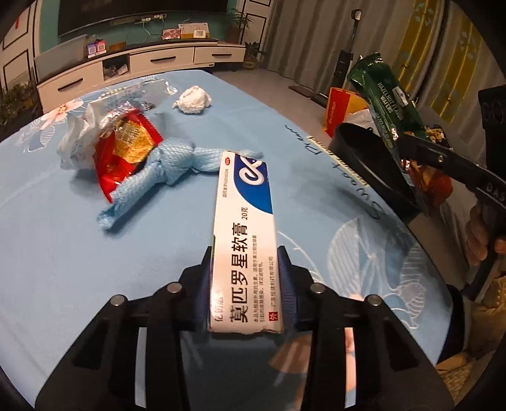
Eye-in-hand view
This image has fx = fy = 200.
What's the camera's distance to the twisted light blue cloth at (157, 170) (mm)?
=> 142 millimeters
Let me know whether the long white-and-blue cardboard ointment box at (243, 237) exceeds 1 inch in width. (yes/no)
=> yes
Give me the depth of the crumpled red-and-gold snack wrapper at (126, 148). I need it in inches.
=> 6.2 inches
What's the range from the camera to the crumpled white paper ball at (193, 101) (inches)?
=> 8.9 inches
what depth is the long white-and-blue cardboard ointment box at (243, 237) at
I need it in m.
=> 0.116 meters
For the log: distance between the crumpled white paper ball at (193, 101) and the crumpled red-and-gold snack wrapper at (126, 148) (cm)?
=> 11.7 centimeters
